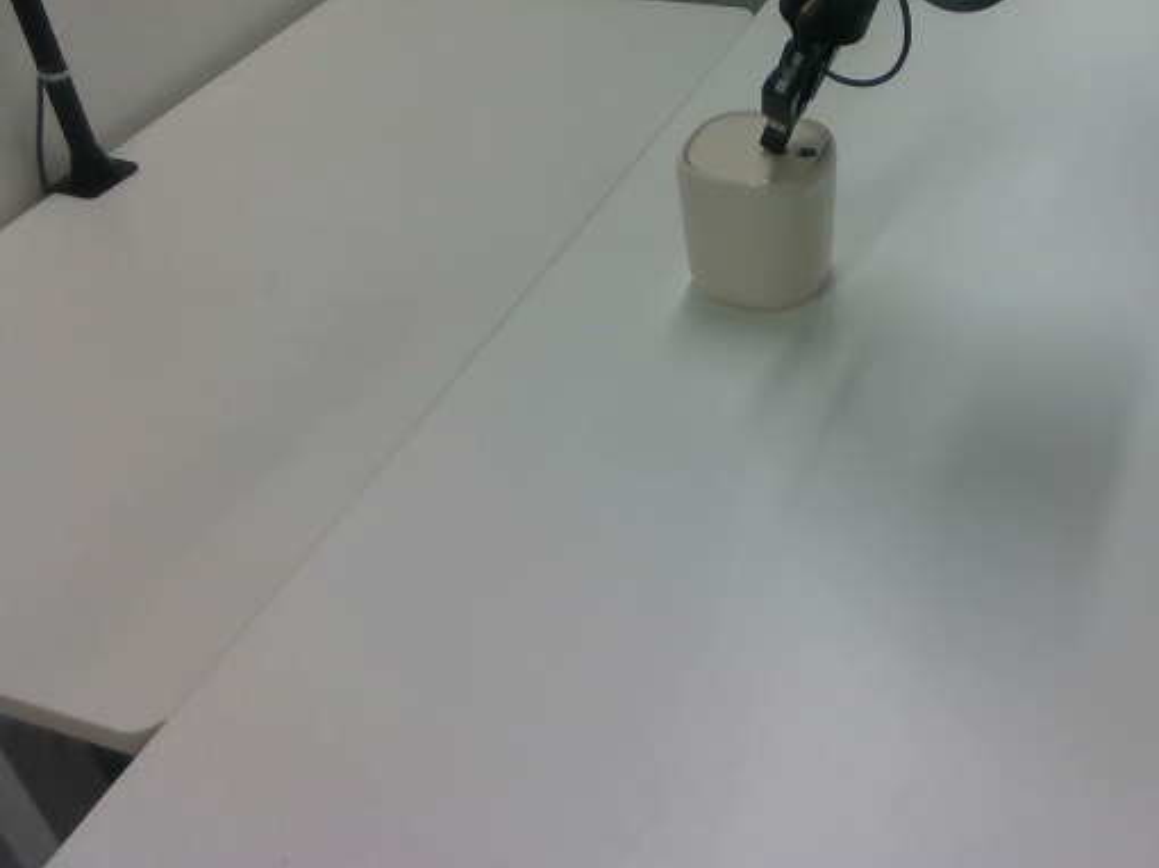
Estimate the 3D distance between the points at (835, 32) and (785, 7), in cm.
4.5
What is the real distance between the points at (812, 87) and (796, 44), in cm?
5.0
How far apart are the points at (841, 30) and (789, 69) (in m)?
0.051
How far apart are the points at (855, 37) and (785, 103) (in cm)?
7.5
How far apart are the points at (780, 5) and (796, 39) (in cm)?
3.2
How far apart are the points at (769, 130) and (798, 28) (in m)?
0.114
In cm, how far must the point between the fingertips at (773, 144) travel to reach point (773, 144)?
1.8
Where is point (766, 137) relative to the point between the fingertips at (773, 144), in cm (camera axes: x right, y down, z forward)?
-0.6, -0.3, -1.9
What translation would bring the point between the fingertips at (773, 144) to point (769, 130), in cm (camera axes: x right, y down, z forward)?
-0.5, -0.8, -2.3
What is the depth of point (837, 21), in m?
1.070
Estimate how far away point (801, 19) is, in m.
1.078
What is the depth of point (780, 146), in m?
1.185
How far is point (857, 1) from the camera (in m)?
1.061
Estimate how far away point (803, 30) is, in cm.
108.2
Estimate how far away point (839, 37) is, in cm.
108.2
